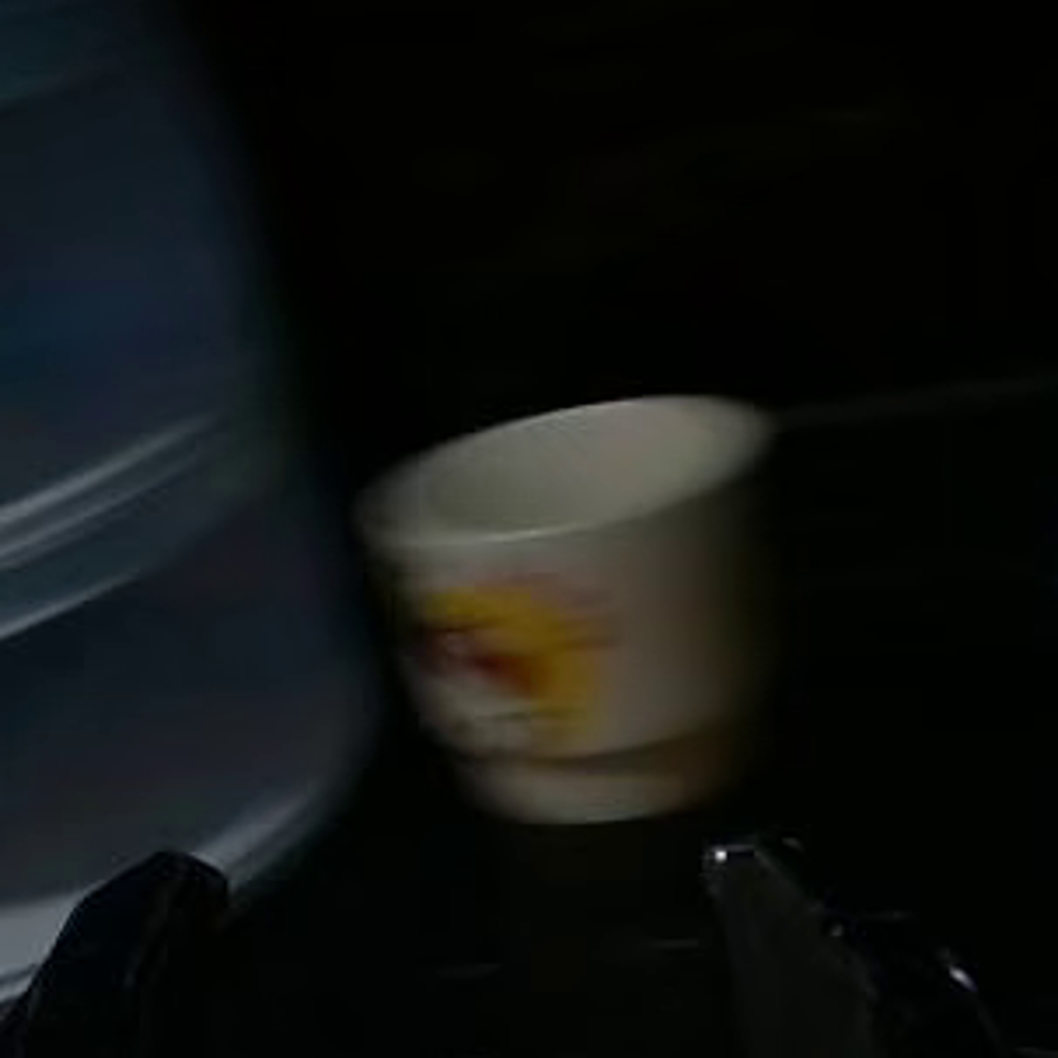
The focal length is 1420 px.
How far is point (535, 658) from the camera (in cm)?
34.3
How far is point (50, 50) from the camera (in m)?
0.316
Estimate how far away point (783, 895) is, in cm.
9.5
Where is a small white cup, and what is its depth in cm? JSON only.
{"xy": [591, 609], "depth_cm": 33.4}
